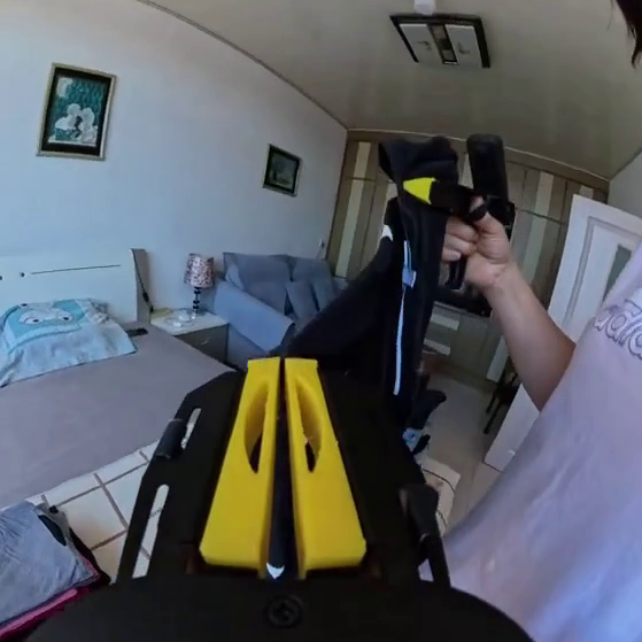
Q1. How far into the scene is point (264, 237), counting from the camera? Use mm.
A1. 3294 mm

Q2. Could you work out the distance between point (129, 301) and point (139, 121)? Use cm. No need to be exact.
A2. 131 cm

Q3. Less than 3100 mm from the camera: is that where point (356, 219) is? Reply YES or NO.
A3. NO

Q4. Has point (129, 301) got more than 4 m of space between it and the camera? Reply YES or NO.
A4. NO

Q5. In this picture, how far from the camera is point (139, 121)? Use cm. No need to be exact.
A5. 181 cm

